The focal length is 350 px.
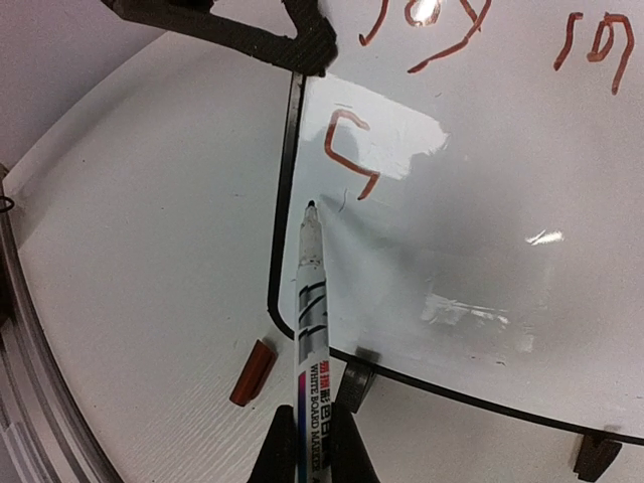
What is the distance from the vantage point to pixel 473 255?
13.2cm

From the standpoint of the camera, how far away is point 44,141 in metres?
0.371

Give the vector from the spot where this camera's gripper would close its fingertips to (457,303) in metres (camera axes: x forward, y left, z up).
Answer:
(0.048, -0.060, 0.025)

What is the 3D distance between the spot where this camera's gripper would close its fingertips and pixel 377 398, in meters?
0.106

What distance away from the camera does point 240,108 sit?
30.8 centimetres

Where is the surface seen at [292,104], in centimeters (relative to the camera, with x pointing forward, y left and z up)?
(13.6, 0.9, 5.8)

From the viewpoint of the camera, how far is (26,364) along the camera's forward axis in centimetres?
21.8

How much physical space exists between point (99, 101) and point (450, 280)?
1.538 feet

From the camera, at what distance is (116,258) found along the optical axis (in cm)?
25.9

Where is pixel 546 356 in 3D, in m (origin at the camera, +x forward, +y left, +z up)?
(0.118, -0.098, -0.048)

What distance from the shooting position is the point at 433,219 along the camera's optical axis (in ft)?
0.435

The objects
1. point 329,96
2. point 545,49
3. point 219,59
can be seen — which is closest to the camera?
point 545,49

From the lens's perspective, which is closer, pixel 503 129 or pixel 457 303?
pixel 503 129

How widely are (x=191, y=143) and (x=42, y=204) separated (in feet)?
0.667

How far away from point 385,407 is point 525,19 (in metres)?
0.199

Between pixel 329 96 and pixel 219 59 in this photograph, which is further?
pixel 219 59

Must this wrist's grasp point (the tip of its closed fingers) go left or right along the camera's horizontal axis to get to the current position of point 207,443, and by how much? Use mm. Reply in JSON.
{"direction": "left", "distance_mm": 70}

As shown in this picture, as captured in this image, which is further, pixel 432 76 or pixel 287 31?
pixel 287 31

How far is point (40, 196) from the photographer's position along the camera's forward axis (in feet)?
1.046

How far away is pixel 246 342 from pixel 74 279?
0.586 feet

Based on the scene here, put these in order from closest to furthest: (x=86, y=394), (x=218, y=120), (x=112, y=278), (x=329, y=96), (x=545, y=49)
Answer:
(x=545, y=49)
(x=329, y=96)
(x=86, y=394)
(x=112, y=278)
(x=218, y=120)

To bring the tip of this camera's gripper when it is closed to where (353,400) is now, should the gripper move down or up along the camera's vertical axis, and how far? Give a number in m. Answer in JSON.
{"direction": "down", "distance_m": 0.032}

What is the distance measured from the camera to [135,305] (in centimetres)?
23.7

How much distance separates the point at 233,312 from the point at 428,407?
13.6 centimetres

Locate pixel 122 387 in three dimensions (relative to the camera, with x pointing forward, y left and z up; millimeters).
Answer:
(210, 139, -105)

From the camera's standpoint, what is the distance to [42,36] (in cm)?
31.6

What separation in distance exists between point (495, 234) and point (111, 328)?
26.3cm
